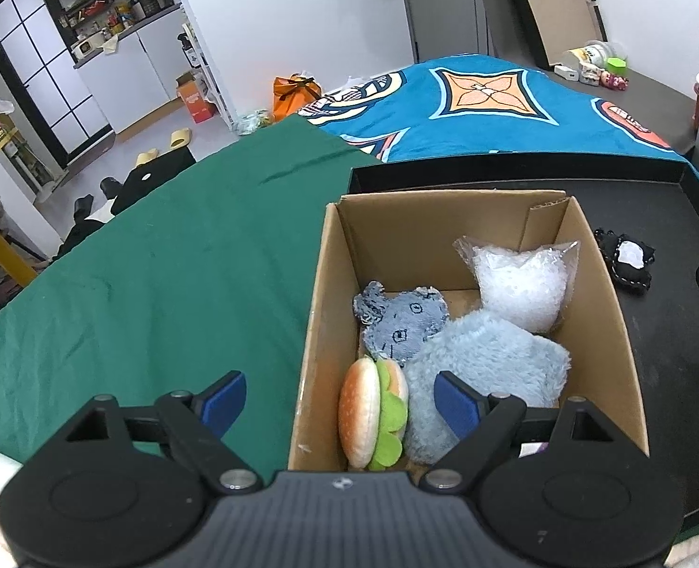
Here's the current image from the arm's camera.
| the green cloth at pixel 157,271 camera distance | 37.8 centimeters. |
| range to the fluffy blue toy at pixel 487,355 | 14.7 centimeters. |
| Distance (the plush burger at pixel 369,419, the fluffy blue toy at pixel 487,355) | 6.0 centimeters. |
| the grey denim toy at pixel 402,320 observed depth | 22.3 centimeters. |
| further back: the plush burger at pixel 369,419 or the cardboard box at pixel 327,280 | The cardboard box. |
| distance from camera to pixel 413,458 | 16.4 centimeters. |
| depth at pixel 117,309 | 35.8 centimeters. |
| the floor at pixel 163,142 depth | 173.4 centimeters. |
